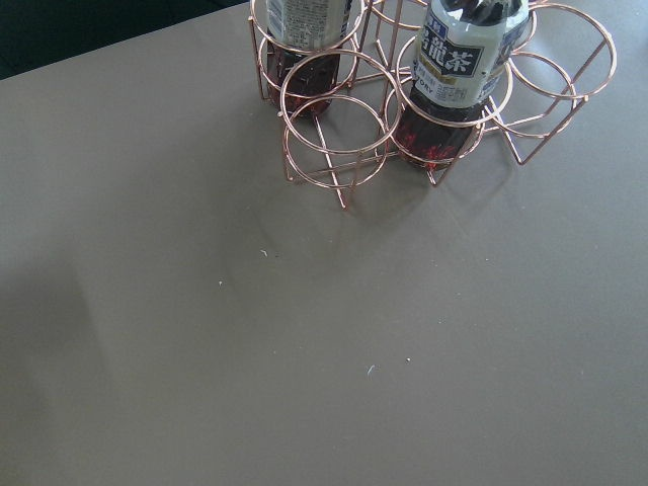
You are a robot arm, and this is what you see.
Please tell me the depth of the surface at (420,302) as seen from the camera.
41.5 cm from the camera.
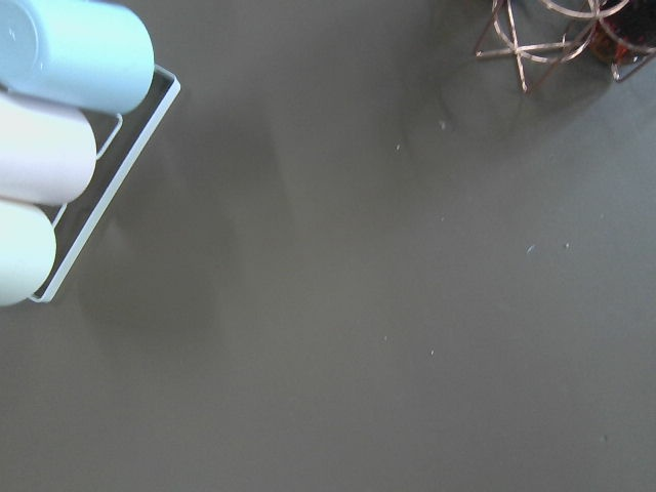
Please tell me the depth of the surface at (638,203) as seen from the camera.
43.9 cm from the camera.
